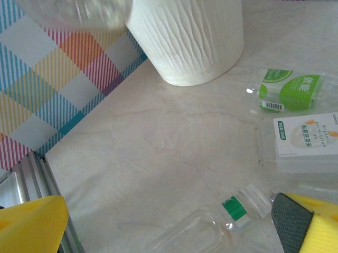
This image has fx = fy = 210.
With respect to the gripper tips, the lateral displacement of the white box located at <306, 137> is 17.4 centimetres right.
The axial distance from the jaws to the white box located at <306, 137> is 15.9 centimetres.
